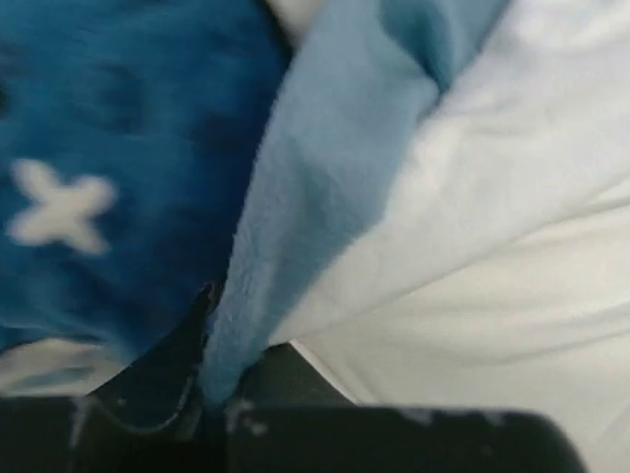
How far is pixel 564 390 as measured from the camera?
17.7 centimetres

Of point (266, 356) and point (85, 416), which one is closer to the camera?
point (85, 416)

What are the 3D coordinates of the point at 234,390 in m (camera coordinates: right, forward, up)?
(-0.011, 0.079, -0.021)

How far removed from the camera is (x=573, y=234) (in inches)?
6.37

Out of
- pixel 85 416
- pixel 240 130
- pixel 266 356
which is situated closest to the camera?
pixel 85 416

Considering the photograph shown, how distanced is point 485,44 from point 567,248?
6.1 cm

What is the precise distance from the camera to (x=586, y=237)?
163 mm

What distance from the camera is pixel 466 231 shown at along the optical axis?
14.1 centimetres

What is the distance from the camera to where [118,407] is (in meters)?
0.07

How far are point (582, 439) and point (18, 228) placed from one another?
174 millimetres

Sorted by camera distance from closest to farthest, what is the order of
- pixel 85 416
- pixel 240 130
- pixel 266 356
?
pixel 85 416 → pixel 266 356 → pixel 240 130

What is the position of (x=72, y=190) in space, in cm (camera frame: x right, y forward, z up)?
(-5.4, 12.2, 1.0)

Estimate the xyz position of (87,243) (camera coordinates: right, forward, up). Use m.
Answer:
(-0.052, 0.127, -0.001)

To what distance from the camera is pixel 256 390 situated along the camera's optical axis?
7.8 cm

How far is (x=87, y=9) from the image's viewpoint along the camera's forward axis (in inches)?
4.53

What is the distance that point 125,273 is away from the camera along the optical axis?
0.431 feet

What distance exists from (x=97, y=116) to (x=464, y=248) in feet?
0.30

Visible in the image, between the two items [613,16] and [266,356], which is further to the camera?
[613,16]

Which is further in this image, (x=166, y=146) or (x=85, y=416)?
(x=166, y=146)

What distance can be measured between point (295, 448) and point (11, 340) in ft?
0.42

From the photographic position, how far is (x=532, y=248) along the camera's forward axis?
0.520 ft

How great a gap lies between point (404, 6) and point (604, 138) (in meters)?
0.06

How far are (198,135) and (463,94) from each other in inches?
2.46
